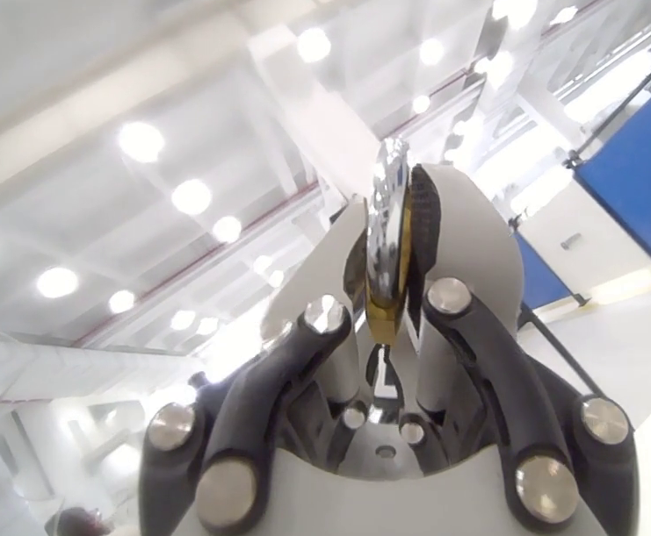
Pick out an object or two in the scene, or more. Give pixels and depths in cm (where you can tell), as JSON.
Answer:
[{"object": "chrome shackle", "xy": [391, 171]}, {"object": "lock", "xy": [384, 266], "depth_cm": 11.6}]

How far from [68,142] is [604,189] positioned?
3753 mm

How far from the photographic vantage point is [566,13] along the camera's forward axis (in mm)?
4713

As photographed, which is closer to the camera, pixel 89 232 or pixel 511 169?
pixel 89 232

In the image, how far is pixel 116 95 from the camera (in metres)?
2.79

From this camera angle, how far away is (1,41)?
2.51m

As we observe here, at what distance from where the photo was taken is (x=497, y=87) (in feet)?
16.77

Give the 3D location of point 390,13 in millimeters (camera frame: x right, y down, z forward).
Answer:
(558, -2348, 3605)

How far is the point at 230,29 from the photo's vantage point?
286.0 centimetres

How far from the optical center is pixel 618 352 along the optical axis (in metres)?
2.69

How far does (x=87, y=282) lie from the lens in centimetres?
461.0

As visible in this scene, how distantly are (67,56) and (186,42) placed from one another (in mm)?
734

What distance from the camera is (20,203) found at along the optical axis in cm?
329.0

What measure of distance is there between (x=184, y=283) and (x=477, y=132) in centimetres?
444.7

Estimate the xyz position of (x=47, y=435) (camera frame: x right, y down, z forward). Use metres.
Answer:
(-2.851, 1.712, 4.993)

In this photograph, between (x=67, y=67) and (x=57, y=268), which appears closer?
(x=67, y=67)

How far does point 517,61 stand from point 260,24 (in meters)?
3.64

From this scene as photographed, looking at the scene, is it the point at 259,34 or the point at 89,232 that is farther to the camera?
the point at 89,232
